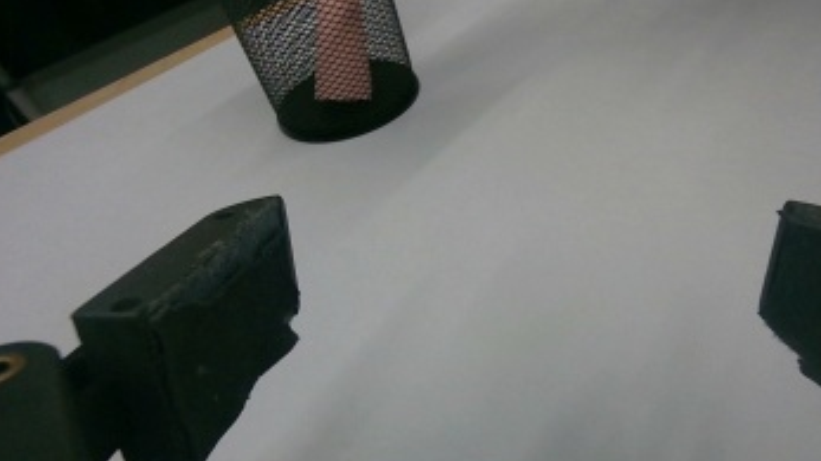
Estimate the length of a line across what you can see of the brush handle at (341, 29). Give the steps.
Physical span ≈ 2.3 cm
Edge pixels: (318, 29), (365, 29)
Span in pixels = 365 - 318 = 47 px
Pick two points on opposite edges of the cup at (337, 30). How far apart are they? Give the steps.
Physical span ≈ 7.9 cm
Edge pixels: (246, 56), (396, 14)
Span in pixels = √((396 - 246)² + (56 - 14)²) = 156 px
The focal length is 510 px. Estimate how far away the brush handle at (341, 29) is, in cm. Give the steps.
Distance from the camera = focal length × physical span / span in pixels = 510 × 2.3 / 47 = 25.0 cm
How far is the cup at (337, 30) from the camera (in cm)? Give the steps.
Distance from the camera = focal length × physical span / span in pixels = 510 × 7.9 / 156 = 25.8 cm
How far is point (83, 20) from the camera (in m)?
1.39
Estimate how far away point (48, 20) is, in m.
1.33
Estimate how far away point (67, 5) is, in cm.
135.6
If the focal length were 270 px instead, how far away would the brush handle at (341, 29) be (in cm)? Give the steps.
Distance from the camera = focal length × physical span / span in pixels = 270 × 2.3 / 47 = 13.2 cm
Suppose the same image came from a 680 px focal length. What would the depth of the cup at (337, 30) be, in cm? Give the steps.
Distance from the camera = focal length × physical span / span in pixels = 680 × 7.9 / 156 = 34.4 cm
